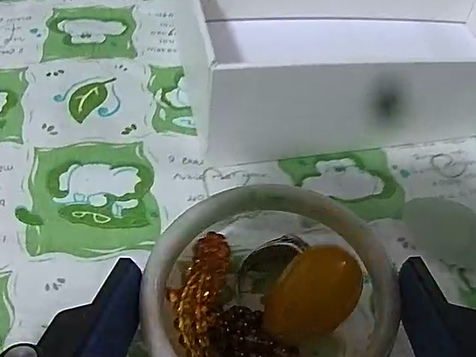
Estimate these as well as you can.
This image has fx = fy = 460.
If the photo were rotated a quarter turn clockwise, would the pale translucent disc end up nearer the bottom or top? bottom
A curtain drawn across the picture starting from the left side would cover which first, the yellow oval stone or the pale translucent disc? the yellow oval stone
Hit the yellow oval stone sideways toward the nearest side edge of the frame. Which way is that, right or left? right
